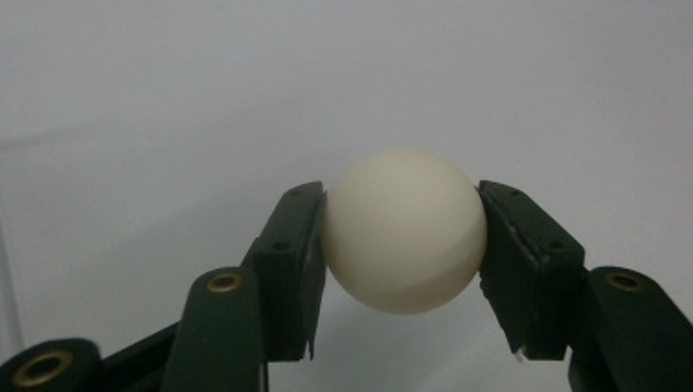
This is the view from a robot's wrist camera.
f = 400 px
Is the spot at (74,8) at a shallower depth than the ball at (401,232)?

nope

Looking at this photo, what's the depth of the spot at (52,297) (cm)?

14.5 centimeters from the camera.

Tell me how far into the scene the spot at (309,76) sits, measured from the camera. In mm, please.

Close to 221 millimeters.

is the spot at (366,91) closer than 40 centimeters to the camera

yep

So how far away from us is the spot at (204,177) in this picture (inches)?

Estimated at 7.0 inches.

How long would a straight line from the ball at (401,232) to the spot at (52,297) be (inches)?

My estimate is 5.5 inches.

